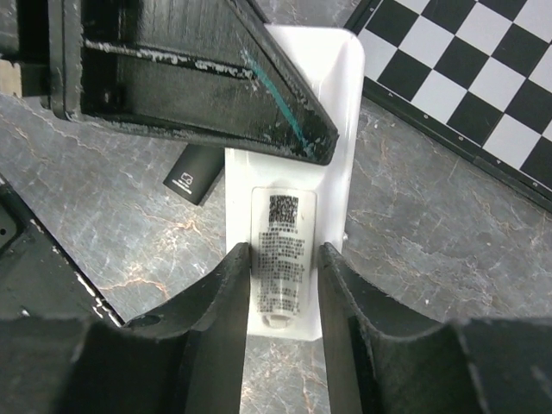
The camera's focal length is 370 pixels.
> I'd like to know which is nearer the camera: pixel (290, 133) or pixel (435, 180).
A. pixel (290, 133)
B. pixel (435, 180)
A
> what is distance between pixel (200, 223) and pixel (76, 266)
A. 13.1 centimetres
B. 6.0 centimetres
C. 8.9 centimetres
A
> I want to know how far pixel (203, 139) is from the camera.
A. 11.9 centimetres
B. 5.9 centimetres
A
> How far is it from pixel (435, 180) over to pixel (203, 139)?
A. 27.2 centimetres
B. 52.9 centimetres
A
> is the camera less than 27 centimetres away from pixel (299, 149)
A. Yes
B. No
A
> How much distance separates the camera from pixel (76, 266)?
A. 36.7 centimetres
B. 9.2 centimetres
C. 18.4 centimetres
A
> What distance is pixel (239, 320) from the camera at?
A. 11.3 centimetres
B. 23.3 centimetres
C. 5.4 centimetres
A
